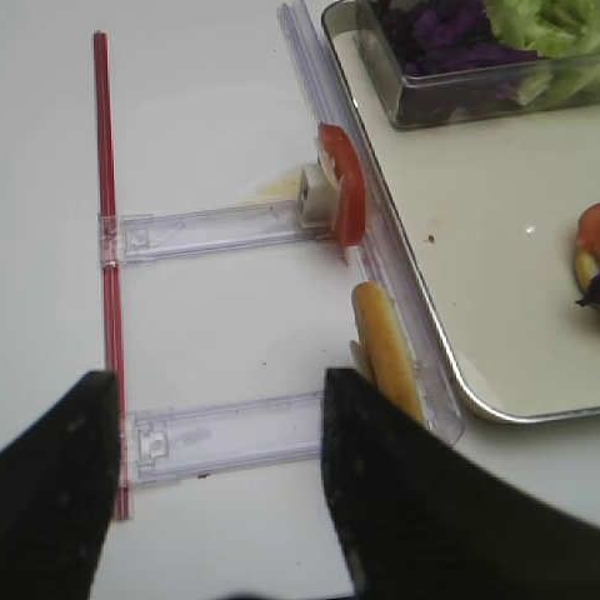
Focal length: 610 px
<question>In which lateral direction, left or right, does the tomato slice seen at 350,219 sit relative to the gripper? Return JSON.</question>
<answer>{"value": "right"}</answer>
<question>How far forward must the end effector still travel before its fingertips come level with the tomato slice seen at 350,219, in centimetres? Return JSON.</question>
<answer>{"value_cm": 24.6}</answer>
